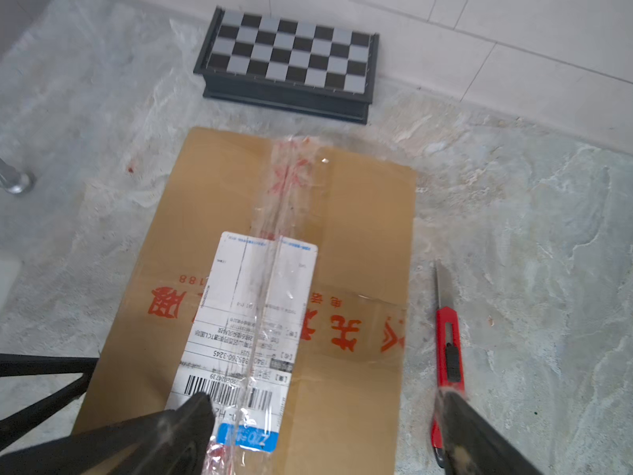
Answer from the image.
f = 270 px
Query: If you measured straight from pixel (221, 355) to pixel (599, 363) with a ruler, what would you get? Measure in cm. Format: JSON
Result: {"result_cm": 43.0}
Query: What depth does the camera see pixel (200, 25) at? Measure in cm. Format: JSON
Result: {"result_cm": 47.0}
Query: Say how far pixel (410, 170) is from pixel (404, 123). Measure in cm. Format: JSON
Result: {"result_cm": 22.3}
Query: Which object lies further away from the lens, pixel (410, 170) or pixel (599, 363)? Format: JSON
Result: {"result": "pixel (599, 363)"}
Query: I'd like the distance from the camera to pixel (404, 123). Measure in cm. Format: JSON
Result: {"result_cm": 41.7}
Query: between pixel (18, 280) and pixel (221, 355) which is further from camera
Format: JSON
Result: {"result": "pixel (18, 280)"}
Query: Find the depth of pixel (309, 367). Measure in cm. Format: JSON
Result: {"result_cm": 16.9}
